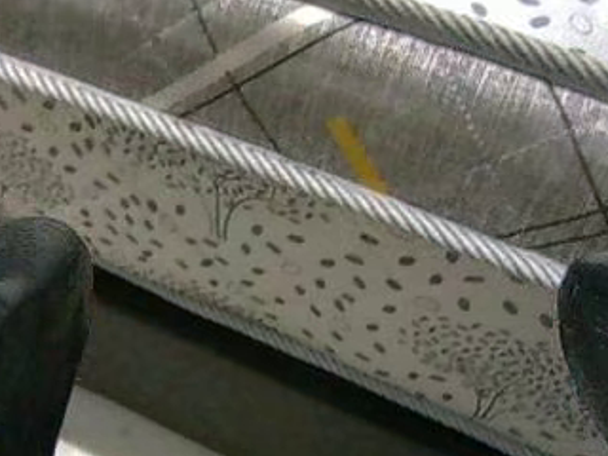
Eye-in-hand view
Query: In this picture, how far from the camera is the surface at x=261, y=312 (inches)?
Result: 15.7 inches from the camera.
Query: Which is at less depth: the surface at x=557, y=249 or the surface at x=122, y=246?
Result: It looks like the surface at x=557, y=249 is nearer.
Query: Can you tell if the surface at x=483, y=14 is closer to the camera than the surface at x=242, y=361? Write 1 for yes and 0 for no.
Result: 1
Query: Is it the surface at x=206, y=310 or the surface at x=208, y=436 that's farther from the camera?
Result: The surface at x=208, y=436.
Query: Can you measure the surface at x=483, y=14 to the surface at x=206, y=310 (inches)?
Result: Just about 8.9 inches.
